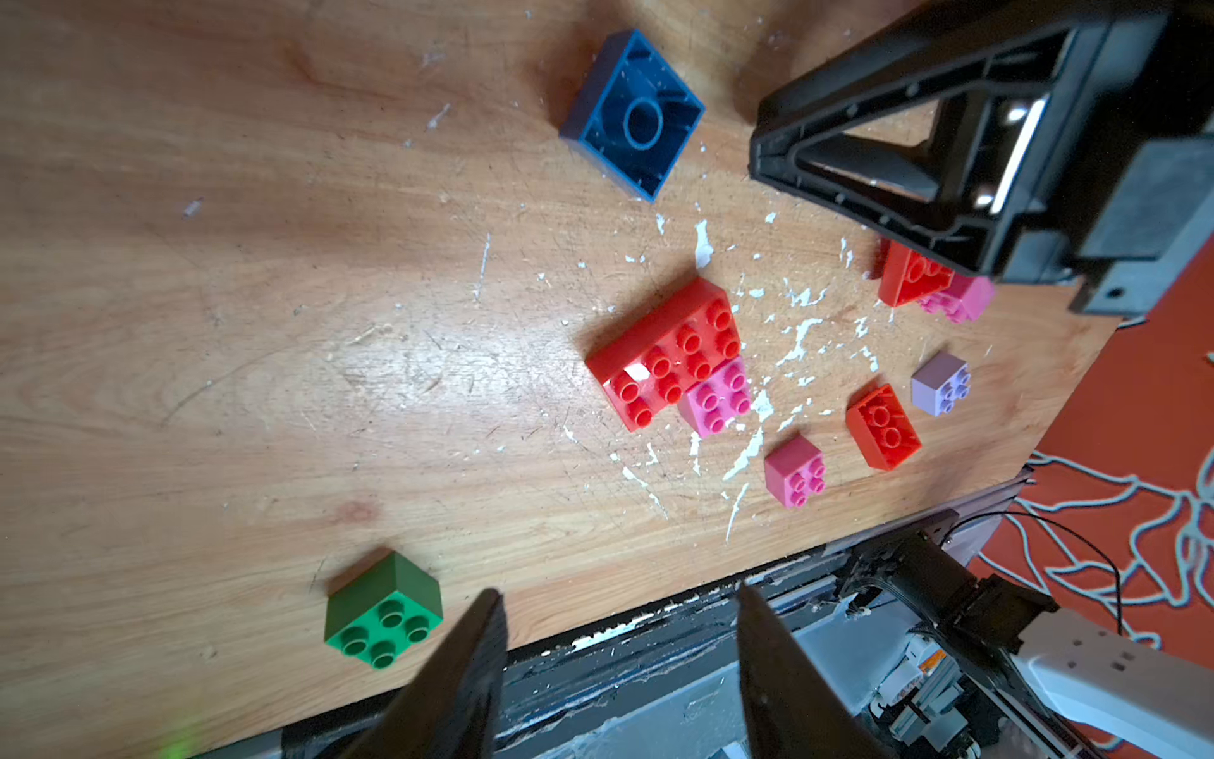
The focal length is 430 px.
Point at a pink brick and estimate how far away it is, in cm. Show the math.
Position in the image: (794, 467)
Edges: (770, 492), (822, 453)
Apparent size = sqrt((822 - 770)**2 + (492 - 453)**2) = 65 px
Real size ~ 4.0 cm
Depth = focal length * real size / apparent size = 430 * 4.0 / 65 = 26.5 cm
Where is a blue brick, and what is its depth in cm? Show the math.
Position in the image: (634, 117)
Edges: (585, 84), (686, 142)
Apparent size = sqrt((686 - 585)**2 + (142 - 84)**2) = 116 px
Real size ~ 3.5 cm
Depth = focal length * real size / apparent size = 430 * 3.5 / 116 = 13.0 cm
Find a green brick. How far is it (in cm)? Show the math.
Position in the image: (386, 612)
Edges: (356, 578), (408, 648)
Apparent size = sqrt((408 - 356)**2 + (648 - 578)**2) = 87 px
Real size ~ 3.6 cm
Depth = focal length * real size / apparent size = 430 * 3.6 / 87 = 17.8 cm
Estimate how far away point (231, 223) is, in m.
0.114
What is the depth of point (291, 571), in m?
0.165
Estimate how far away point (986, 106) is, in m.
0.108
